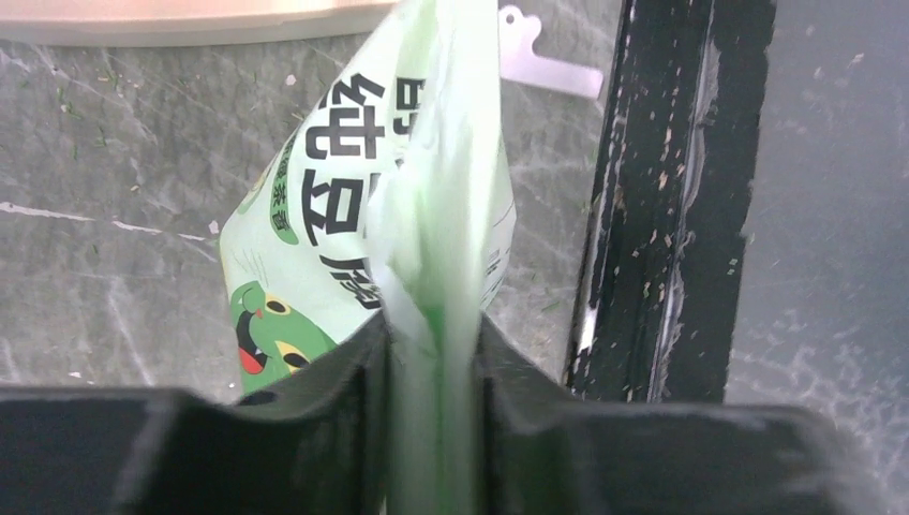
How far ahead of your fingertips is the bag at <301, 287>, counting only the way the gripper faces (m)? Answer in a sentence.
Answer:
It's 0.018 m.
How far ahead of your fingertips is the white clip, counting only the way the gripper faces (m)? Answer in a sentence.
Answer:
It's 0.235 m.
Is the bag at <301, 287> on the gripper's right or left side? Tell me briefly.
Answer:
The bag at <301, 287>? left.
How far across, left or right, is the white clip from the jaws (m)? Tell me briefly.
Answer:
Just about 0.063 m to the right.
